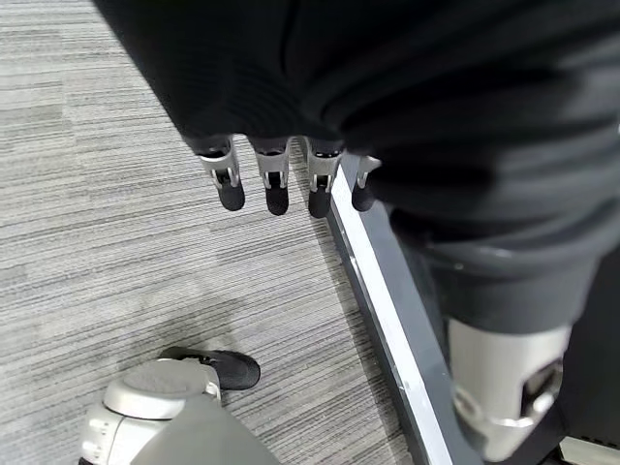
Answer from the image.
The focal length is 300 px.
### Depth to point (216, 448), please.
19.2cm.

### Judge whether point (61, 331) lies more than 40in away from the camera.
No.

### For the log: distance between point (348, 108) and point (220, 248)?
59.2cm.

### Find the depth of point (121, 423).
23.5cm.

